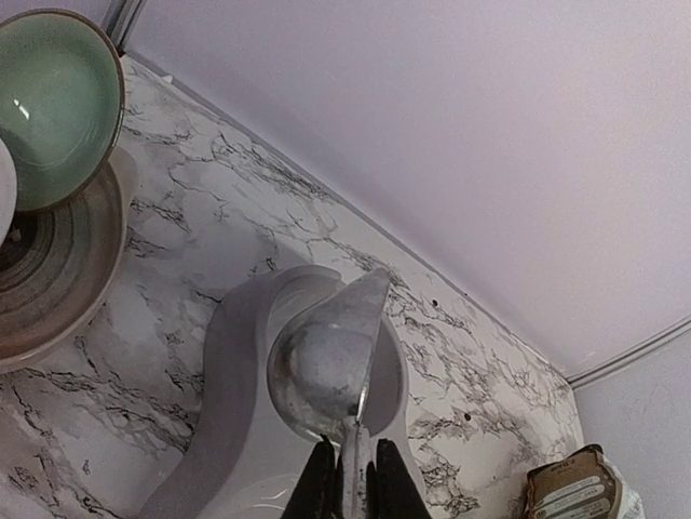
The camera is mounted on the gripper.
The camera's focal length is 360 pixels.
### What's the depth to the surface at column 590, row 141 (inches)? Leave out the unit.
15.6

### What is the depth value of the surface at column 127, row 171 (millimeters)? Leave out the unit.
217

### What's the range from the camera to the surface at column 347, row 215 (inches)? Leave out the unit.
17.4

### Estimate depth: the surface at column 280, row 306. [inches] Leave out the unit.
9.5

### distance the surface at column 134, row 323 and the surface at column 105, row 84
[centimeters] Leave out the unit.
14.8

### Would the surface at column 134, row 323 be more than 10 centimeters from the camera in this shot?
yes

